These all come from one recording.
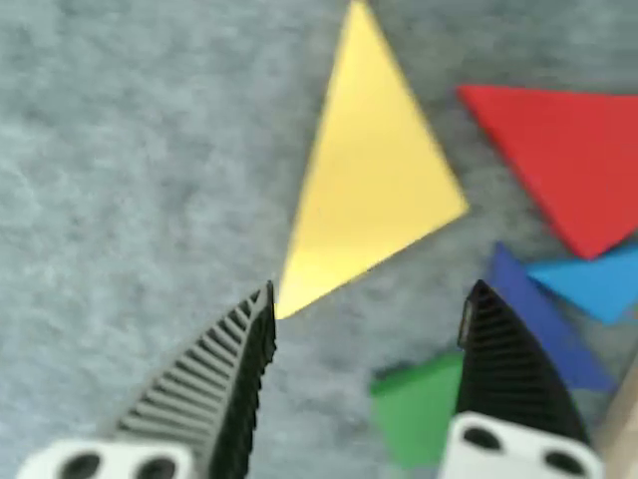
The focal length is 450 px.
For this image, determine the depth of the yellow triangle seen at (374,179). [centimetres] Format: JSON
{"answer_cm": 13.6}
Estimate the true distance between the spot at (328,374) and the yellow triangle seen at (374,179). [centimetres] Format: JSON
{"answer_cm": 7.5}
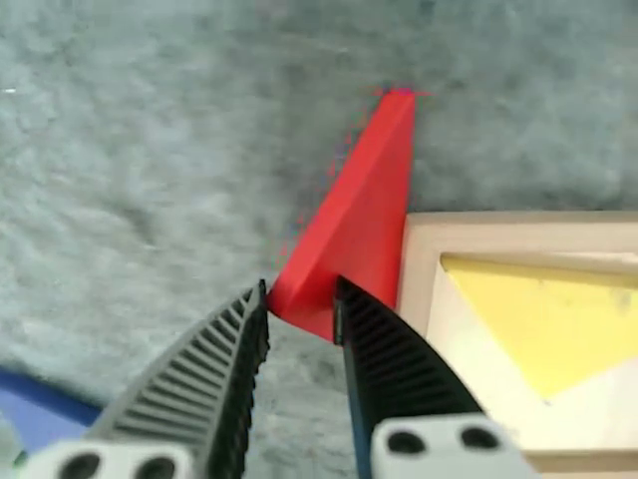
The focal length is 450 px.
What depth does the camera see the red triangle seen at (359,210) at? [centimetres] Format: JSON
{"answer_cm": 12.1}
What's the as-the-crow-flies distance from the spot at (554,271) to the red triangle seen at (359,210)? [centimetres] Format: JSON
{"answer_cm": 7.2}
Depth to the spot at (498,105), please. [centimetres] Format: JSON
{"answer_cm": 12.4}
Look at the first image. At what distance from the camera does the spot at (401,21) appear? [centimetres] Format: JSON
{"answer_cm": 13.2}
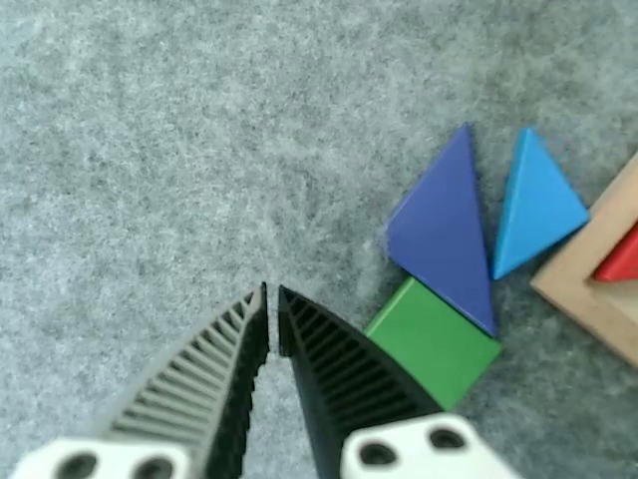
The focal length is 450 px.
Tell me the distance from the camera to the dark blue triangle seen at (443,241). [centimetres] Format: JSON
{"answer_cm": 13.8}
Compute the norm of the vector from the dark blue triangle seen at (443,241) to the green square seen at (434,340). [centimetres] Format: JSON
{"answer_cm": 3.1}
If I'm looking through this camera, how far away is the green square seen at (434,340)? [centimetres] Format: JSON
{"answer_cm": 13.8}
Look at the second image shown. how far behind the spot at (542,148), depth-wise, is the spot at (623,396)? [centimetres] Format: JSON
{"answer_cm": 4.7}
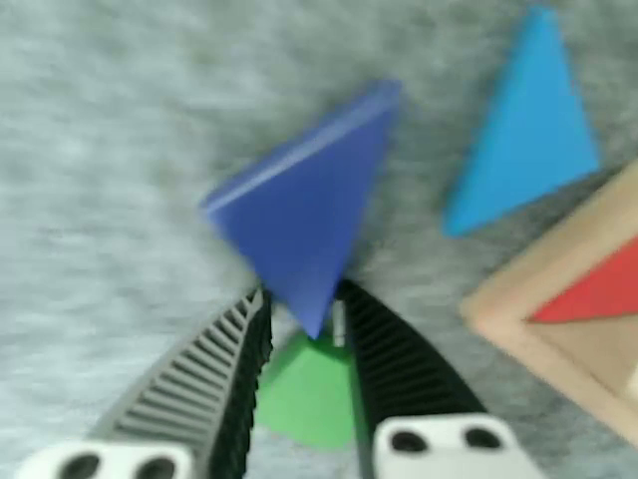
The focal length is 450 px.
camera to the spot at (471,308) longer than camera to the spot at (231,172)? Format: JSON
{"answer": true}
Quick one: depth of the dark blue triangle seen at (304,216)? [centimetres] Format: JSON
{"answer_cm": 10.0}
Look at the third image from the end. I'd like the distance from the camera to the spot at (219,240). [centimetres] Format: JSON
{"answer_cm": 14.1}
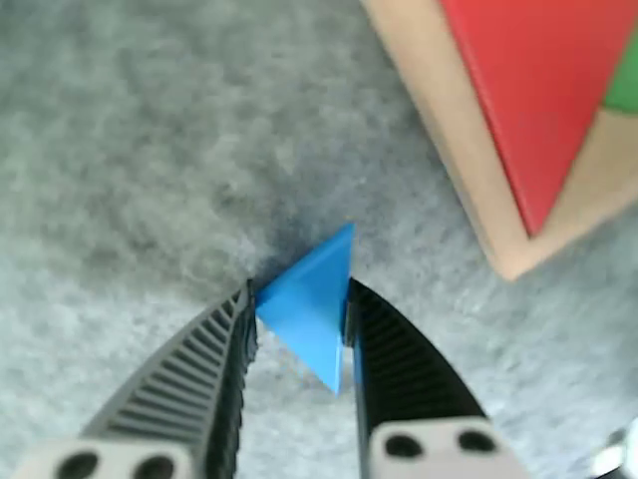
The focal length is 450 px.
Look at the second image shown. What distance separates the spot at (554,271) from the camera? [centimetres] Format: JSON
{"answer_cm": 14.5}
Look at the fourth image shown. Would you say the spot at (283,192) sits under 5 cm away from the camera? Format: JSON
{"answer": false}
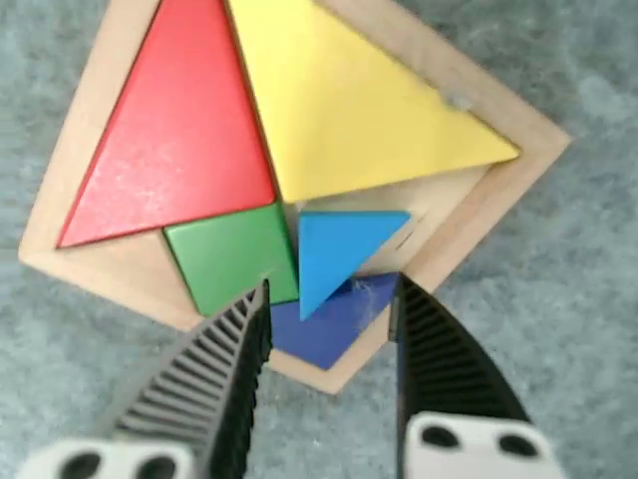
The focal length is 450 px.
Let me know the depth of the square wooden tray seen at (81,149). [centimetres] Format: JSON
{"answer_cm": 12.7}
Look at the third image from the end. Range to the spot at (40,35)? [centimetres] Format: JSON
{"answer_cm": 8.7}
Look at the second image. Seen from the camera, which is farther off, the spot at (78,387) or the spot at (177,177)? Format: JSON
{"answer": "spot at (78,387)"}
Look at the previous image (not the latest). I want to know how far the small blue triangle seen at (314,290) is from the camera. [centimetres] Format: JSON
{"answer_cm": 11.7}
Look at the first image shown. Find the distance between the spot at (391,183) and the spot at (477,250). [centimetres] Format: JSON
{"answer_cm": 4.2}
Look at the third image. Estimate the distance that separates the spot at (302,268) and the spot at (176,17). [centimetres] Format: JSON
{"answer_cm": 9.6}
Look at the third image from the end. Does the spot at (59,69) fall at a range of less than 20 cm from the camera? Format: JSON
{"answer": true}
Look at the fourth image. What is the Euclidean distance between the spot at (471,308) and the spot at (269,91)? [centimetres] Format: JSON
{"answer_cm": 7.8}
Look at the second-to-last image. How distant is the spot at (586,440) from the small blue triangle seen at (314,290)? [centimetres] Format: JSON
{"answer_cm": 17.4}
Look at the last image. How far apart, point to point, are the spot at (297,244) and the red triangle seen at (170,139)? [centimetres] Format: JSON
{"answer_cm": 5.1}
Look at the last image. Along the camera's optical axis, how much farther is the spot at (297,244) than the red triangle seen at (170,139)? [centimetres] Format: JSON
{"answer_cm": 2.4}
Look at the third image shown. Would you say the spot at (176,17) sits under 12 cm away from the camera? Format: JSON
{"answer": false}
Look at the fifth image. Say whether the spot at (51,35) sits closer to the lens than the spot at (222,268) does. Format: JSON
{"answer": true}
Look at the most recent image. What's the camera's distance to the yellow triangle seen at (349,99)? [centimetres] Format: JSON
{"answer_cm": 12.3}
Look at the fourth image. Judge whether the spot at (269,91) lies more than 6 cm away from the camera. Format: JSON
{"answer": true}
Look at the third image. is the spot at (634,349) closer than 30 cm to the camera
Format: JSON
{"answer": true}
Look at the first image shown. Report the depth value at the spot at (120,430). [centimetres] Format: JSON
{"answer_cm": 7.8}
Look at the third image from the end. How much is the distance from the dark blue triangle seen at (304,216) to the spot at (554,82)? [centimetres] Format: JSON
{"answer_cm": 5.7}
